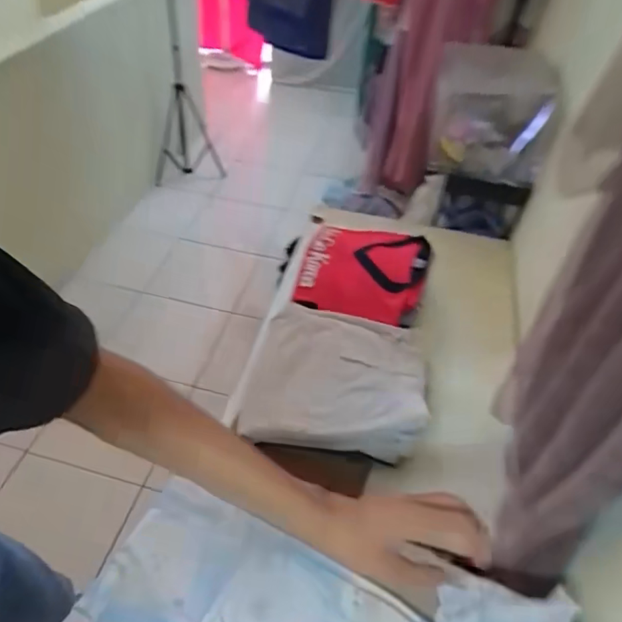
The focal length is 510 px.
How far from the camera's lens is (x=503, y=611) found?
52.9cm

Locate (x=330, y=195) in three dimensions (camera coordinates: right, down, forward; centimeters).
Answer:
(10.1, -61.8, 280.8)

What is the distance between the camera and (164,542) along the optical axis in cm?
56.8

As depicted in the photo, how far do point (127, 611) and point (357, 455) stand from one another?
39.1 centimetres

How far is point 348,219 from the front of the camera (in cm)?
141.0

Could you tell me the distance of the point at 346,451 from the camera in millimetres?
770

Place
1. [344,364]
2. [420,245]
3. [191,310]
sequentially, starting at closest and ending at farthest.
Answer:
[344,364] < [420,245] < [191,310]

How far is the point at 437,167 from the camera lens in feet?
4.58

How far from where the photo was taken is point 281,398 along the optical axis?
0.81 metres

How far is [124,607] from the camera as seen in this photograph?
1.656 feet

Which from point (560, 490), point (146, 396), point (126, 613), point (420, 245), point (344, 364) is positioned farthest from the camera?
point (420, 245)

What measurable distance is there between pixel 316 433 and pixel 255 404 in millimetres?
110

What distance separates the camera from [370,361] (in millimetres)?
856

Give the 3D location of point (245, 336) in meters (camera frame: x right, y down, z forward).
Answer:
(-0.282, 0.108, 2.141)

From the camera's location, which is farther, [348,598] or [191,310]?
[191,310]

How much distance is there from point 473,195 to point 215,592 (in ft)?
3.67

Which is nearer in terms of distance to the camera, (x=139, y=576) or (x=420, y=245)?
(x=139, y=576)

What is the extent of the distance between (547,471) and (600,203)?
337 mm

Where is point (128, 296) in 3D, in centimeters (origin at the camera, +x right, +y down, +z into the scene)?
(-81.8, -6.3, 223.6)

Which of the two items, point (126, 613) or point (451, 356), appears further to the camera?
point (451, 356)

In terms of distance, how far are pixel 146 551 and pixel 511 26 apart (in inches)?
71.16

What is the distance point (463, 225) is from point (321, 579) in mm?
1125

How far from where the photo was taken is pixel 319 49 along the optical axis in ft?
7.12
